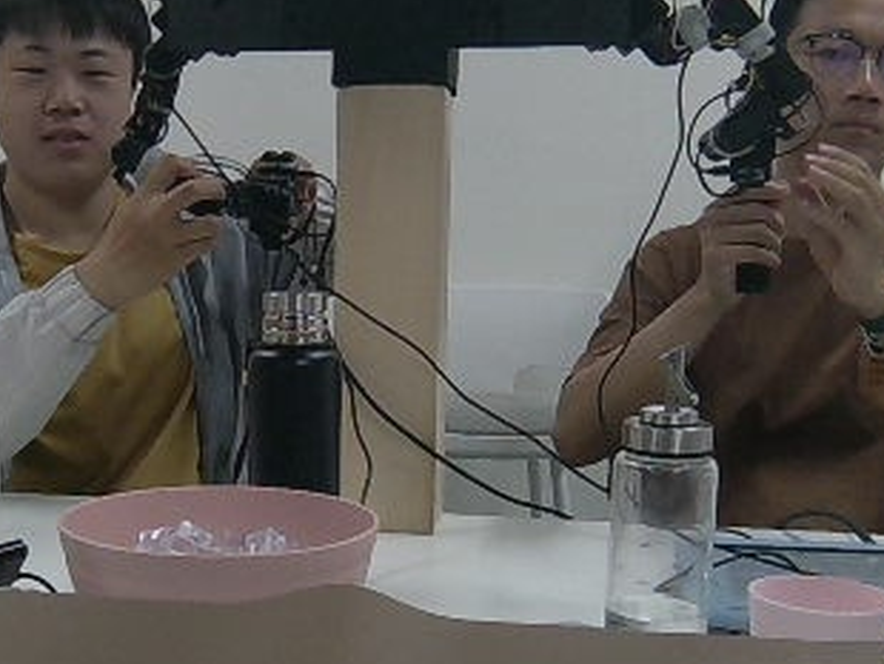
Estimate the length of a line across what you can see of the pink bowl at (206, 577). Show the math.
Physical size: about 17.7 cm
Edges: (64, 542), (372, 542)
Size in pixels = 372 - 64 = 308 px
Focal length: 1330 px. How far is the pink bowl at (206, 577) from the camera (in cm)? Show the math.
Distance = focal length * physical size / size in pixels = 1330 * 17.7 / 308 = 76.4 cm
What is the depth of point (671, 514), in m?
0.762
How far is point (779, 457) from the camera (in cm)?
147.6
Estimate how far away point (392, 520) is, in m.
1.201
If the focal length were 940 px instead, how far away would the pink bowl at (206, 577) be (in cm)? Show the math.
Distance = focal length * physical size / size in pixels = 940 * 17.7 / 308 = 54.0 cm
